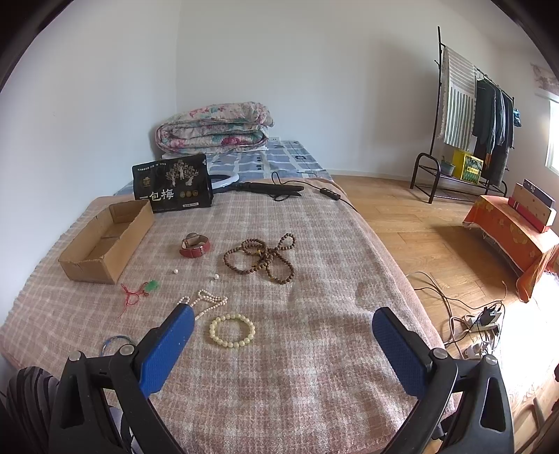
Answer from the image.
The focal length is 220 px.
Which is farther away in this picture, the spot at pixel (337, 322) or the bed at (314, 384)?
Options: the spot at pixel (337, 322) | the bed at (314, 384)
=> the spot at pixel (337, 322)
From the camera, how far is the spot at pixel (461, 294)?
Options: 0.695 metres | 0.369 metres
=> 0.695 metres
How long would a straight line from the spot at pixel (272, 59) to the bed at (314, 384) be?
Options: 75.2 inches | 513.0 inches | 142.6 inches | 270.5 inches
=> 75.2 inches
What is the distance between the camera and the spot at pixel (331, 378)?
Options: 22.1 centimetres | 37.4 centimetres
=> 22.1 centimetres
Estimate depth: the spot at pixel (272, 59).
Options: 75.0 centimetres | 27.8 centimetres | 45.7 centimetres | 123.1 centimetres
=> 123.1 centimetres
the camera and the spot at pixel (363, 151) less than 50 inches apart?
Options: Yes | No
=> No
